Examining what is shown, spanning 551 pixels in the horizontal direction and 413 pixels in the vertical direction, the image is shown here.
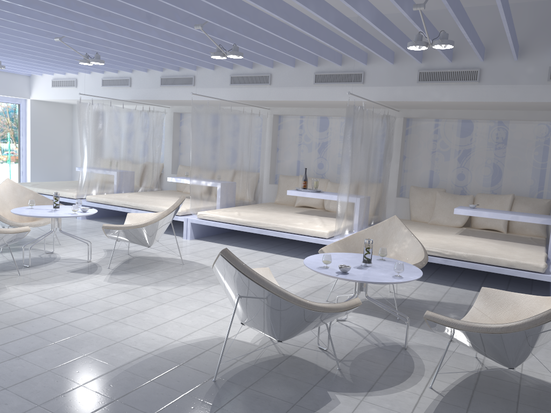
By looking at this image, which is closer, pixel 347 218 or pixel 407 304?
pixel 407 304

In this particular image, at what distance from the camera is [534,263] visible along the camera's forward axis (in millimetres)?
4497

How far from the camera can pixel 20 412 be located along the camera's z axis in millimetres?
2266

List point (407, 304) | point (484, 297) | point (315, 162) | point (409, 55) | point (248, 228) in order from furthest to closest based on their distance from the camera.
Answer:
point (315, 162), point (248, 228), point (409, 55), point (407, 304), point (484, 297)

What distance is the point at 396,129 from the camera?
704cm

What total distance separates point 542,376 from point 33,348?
3.17 m

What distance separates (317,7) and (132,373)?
3144 mm

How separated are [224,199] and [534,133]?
4379 millimetres

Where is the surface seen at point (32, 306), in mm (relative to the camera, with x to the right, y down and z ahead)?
(-1868, 767, 3669)

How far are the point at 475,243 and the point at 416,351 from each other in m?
2.39

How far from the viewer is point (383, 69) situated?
6.06 m

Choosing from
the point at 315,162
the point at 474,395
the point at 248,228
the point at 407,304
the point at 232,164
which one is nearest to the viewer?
the point at 474,395

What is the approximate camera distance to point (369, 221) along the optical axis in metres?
6.36

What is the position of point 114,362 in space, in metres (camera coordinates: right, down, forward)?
(-0.95, 0.92, 2.83)

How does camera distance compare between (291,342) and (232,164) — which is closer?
(291,342)

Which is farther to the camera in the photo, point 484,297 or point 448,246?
point 448,246

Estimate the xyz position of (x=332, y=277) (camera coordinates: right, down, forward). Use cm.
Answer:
(36, 45, 304)

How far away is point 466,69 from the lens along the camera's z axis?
5564 mm

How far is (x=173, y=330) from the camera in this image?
3355 mm

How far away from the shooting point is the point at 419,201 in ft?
22.5

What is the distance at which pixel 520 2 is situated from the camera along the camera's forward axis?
5259 millimetres

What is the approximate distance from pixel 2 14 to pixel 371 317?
465 centimetres

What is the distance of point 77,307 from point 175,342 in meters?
1.02
